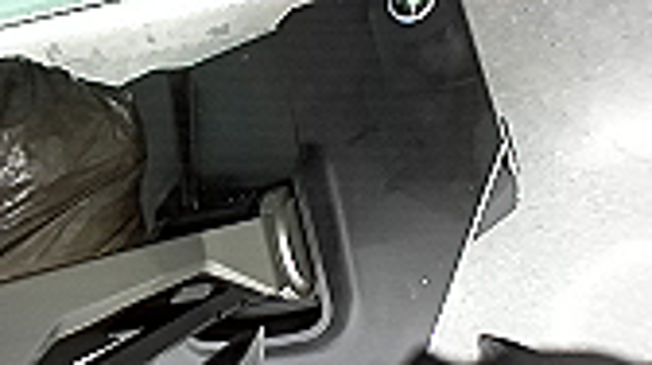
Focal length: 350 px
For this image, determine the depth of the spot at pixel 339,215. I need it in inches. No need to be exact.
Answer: ~16 in
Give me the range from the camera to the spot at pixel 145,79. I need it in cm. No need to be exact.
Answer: ~54 cm
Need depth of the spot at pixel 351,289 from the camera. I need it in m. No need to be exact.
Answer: ~0.39 m
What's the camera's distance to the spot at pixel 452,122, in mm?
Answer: ~381 mm
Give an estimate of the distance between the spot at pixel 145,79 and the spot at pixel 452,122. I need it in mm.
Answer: ~455 mm
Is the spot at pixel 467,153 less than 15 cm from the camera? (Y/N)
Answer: N
